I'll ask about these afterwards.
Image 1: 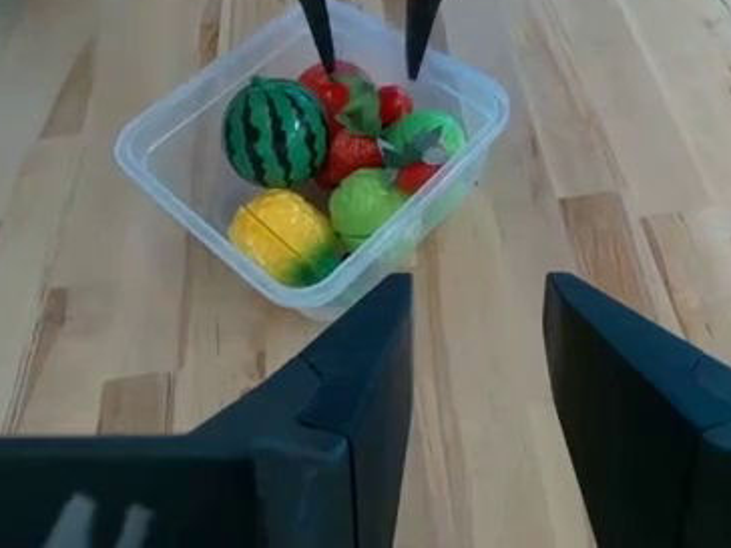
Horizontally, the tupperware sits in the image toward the right.
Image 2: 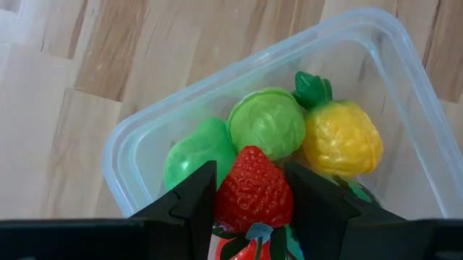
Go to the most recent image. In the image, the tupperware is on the right.
